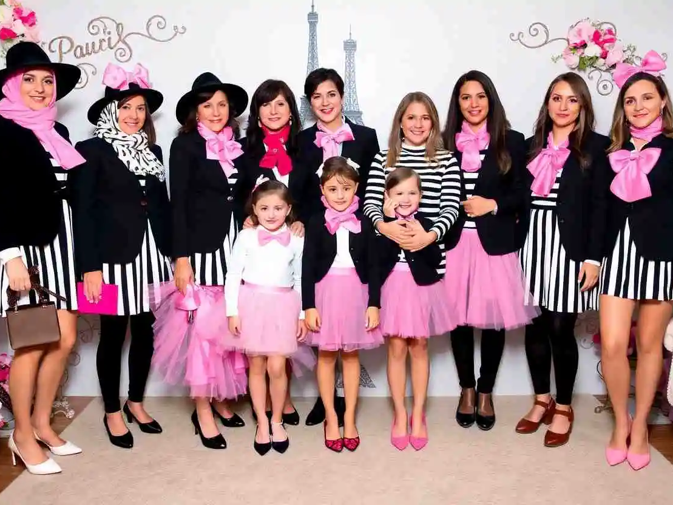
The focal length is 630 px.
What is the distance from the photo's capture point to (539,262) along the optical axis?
293cm

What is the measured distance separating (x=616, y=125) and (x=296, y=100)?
66.0 inches

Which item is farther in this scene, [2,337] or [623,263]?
[2,337]

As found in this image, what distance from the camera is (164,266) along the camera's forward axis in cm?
302

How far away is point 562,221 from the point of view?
282 centimetres

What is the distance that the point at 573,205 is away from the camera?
2784 mm

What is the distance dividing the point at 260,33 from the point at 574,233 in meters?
1.99

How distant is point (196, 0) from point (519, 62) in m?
1.83

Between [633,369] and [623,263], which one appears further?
[633,369]

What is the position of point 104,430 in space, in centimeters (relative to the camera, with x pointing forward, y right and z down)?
(323, -118, 91)

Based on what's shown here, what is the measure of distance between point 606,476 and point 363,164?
1.76 m

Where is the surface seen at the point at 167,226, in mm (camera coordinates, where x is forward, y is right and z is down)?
(3021, -805, -123)

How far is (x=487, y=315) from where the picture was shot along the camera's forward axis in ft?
9.47

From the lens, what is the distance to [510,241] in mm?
2939

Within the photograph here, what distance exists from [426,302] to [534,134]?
38.6 inches

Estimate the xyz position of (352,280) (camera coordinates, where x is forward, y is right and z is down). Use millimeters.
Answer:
(2771, 70, 121)

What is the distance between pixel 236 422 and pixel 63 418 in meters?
0.98

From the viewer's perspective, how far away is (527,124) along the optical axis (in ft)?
11.7

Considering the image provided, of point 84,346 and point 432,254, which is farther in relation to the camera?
point 84,346

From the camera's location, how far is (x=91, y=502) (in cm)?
255

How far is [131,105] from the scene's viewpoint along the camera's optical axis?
2.90 meters
